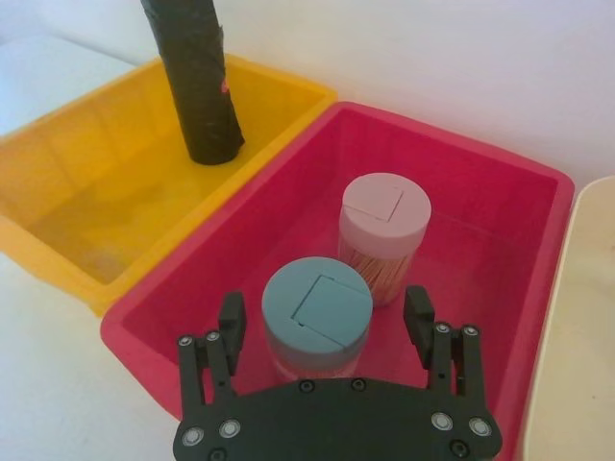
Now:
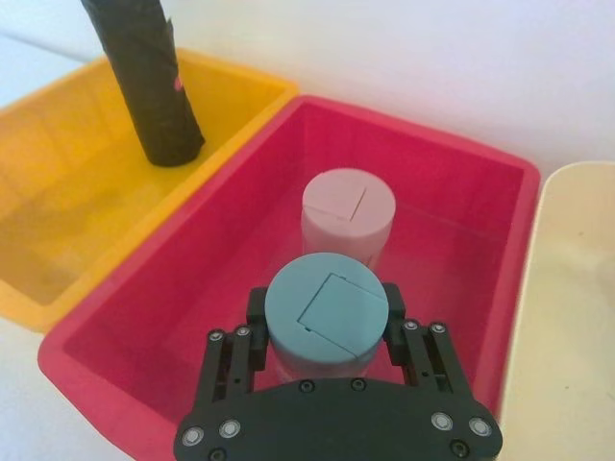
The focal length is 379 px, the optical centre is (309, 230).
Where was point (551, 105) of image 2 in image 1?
[587, 118]
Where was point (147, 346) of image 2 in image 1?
[189, 330]
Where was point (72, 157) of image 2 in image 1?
[121, 152]
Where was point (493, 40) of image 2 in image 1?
[532, 54]
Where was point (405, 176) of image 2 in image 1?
[438, 182]
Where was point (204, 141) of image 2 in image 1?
[243, 142]
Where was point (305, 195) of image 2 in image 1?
[345, 195]
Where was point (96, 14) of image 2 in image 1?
[157, 21]
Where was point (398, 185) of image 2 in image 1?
[430, 191]
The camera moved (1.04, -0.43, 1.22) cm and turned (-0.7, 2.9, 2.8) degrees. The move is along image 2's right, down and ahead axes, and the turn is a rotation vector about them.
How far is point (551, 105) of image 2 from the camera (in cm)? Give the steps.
Match in image 1: (587, 118)
Lens distortion: small
Without the rotation = (587, 118) rotated by (0.7, -2.9, -2.8) degrees = (554, 104)
Parallax in x = 554 - 551 = 3 px, too small to triangulate
Depth ~ 26.0 cm
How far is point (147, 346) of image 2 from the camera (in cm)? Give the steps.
Match in image 1: (189, 330)
Lens distortion: small
Without the rotation = (189, 330) rotated by (0.7, -2.9, -2.8) degrees = (173, 333)
Parallax in x = 173 - 147 = 26 px
Pixels from centre = 173 - 309 = -136 px
Depth = (focal length * move right - pixels from centre * move ahead) / parallax = (379 * 1.04 - (-136) * 1.22) / 26 = (394.16 - (-165.92)) / 26 = 560.08 / 26 = 21.5 cm
